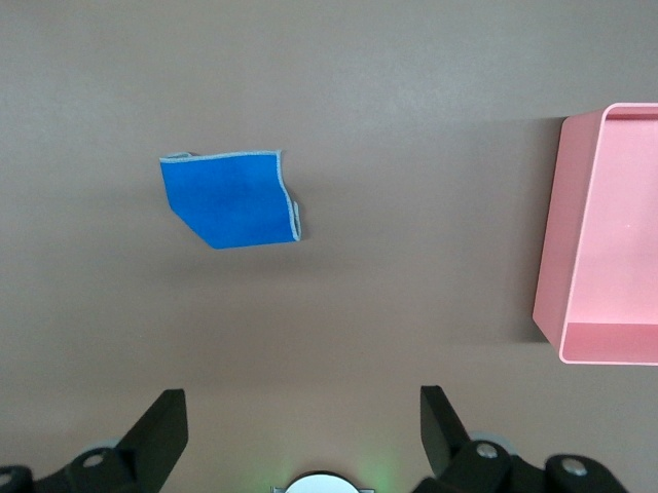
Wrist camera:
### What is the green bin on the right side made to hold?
The bin on the right is pink, not green, and nothing shows what it is meant to hold.

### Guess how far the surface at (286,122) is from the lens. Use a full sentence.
The range from the camera to the surface at (286,122) is 0.540 meters.

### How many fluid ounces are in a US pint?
16 fluid ounces

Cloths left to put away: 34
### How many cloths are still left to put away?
There are 34 cloths left to put away.

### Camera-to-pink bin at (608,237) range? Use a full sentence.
Along the camera's viewing axis, the pink bin at (608,237) is 0.562 meters out.

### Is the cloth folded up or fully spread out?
Folded up

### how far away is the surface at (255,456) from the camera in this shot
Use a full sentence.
In camera coordinates, the surface at (255,456) has a depth of 0.697 meters.

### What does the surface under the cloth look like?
It is a plain, smooth, greyish-beige surface.

